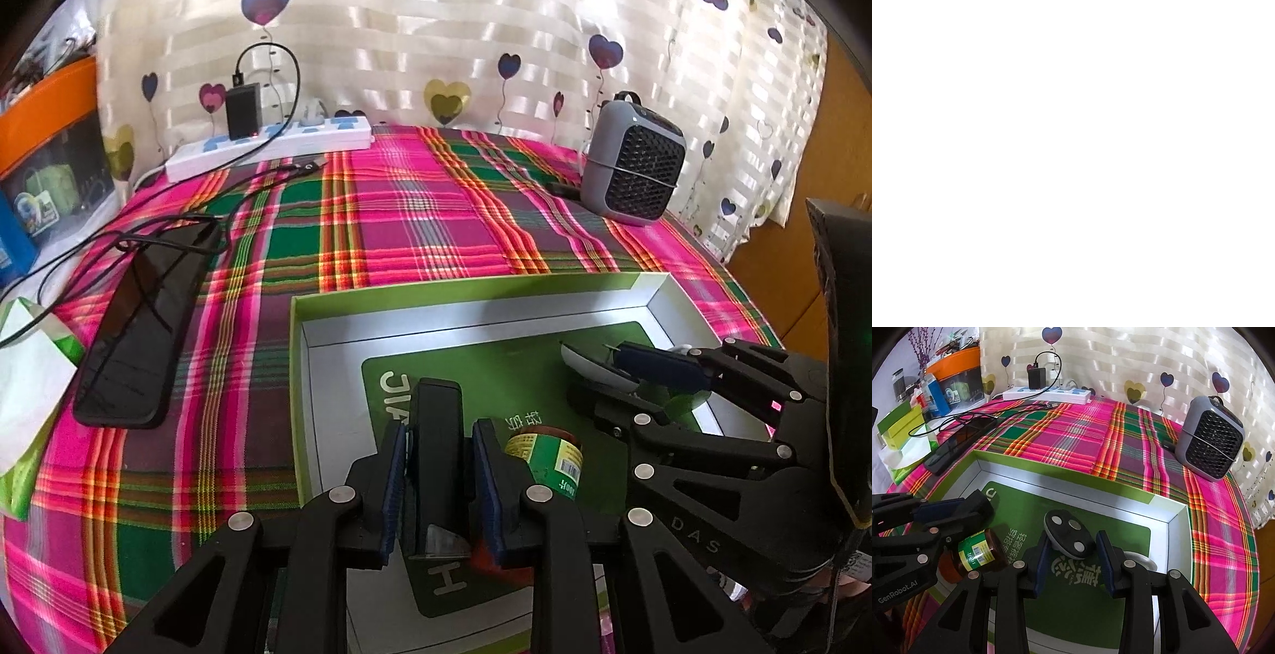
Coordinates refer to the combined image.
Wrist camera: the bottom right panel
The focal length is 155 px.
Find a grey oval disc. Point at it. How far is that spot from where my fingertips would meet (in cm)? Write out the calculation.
Where the fingertips would meet: at (1073, 538), depth ~ 12.9 cm
Grey oval disc: at (1068, 536), depth ~ 10.8 cm
Ahead = object depth - fingertip depth = 10.8 - 12.9 = -2.1 cm
Right of the fingertips ~ -0.4 cm
Down from the fingertips ~ -0.8 cm
Distance = sqrt(ahead**2 + right**2 + down**2) = sqrt((-2.1)**2 + (-0.4)**2 + (-0.8)**2) = 2.3 cm
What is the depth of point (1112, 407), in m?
0.344
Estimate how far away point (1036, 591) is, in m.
0.065
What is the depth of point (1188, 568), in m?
0.083
